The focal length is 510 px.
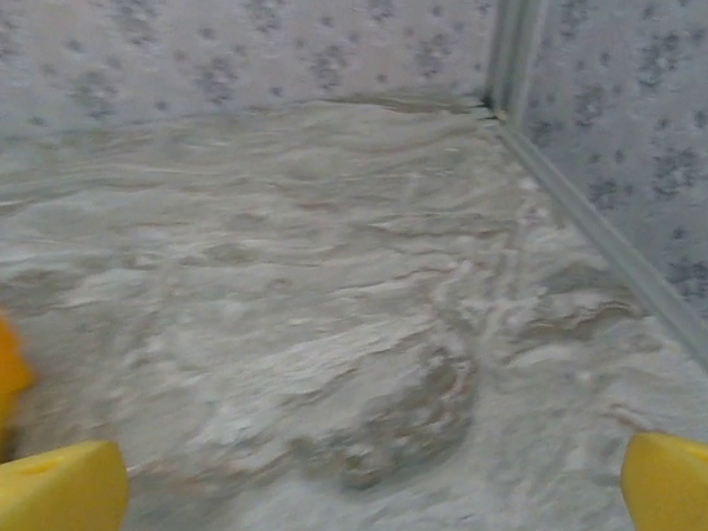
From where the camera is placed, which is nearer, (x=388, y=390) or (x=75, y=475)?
(x=75, y=475)

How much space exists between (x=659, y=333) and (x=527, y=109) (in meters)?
0.34

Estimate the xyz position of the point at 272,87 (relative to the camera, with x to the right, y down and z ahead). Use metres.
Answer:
(-0.085, -0.186, 0.533)

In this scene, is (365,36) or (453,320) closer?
(453,320)

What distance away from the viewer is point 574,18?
464 mm

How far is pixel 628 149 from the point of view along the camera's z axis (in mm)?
430

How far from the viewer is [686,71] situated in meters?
0.36

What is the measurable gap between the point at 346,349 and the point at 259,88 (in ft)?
1.10

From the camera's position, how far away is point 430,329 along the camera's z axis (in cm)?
32.0

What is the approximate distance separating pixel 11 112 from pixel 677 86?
1.895 ft

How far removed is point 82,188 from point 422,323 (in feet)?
1.04

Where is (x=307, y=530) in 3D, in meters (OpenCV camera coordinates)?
(-0.022, 0.124, 0.235)

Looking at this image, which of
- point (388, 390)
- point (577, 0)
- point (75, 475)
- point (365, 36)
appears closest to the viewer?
point (75, 475)

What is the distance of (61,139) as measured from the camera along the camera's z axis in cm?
49.7

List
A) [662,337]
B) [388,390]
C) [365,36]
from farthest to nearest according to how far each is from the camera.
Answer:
1. [365,36]
2. [662,337]
3. [388,390]

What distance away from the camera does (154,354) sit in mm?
310

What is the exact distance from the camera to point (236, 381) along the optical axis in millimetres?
295

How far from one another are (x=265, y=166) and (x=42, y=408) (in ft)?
0.85

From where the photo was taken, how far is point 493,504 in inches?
9.47

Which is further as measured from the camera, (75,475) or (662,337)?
(662,337)

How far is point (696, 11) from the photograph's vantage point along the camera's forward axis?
0.34 meters

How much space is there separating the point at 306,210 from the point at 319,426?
19.2cm

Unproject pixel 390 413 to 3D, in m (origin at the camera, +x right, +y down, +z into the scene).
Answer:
(0.020, 0.082, 0.277)
